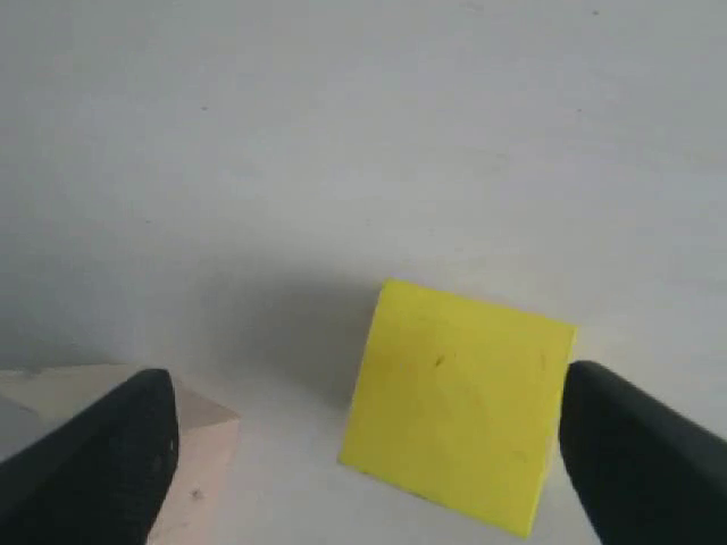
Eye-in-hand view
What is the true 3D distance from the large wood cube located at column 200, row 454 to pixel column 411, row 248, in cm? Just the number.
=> 12.3
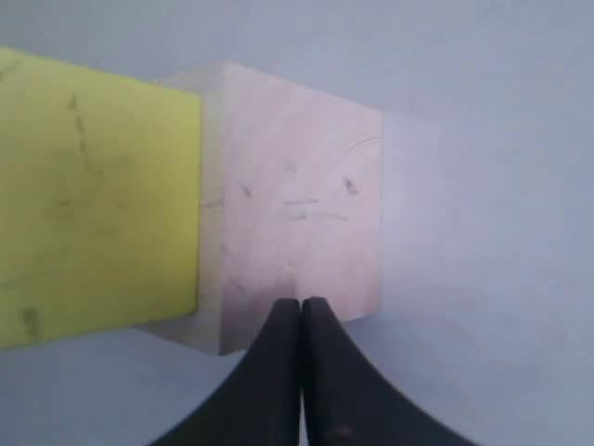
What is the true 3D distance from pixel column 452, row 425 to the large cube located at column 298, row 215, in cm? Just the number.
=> 9.0
